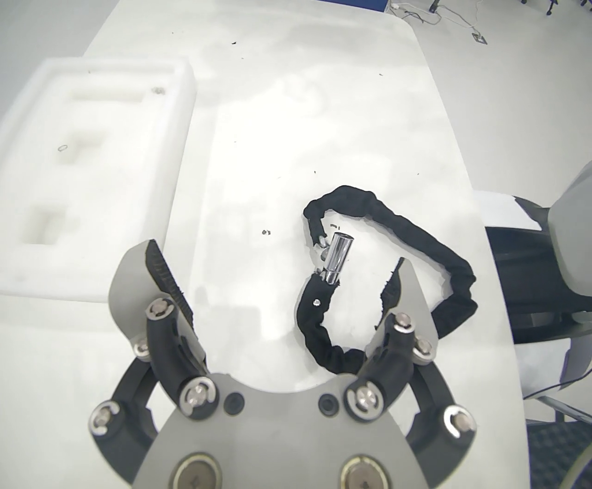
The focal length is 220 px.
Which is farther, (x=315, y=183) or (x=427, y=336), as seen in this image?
(x=315, y=183)

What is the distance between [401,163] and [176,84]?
30.9 centimetres

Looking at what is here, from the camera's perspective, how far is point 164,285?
9.2cm

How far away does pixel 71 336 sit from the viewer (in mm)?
193

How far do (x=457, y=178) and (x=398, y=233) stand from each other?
0.492 ft

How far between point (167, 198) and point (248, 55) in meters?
0.292

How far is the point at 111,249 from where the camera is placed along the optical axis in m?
0.191

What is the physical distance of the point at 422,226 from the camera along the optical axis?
10.53 inches

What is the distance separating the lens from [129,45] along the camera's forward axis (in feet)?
1.087

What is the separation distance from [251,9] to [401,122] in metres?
0.368

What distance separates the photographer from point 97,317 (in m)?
0.201

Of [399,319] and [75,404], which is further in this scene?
[75,404]

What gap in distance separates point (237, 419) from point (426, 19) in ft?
8.985

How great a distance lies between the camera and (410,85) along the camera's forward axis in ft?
1.194

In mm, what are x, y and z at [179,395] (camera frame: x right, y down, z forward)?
(-30, 42, 61)

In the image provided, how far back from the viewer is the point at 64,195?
0.207 metres

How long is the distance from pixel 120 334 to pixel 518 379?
0.416 m

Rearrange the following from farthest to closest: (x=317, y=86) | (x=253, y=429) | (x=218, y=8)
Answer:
1. (x=218, y=8)
2. (x=317, y=86)
3. (x=253, y=429)

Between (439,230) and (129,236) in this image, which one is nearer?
(129,236)

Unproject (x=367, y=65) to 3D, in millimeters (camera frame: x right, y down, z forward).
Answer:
(148, -320, 370)

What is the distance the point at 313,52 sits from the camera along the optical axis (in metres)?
0.367

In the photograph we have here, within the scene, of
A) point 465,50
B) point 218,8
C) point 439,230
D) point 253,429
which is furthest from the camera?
point 465,50

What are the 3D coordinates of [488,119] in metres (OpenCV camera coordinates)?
(1.323, -0.831, 1.315)
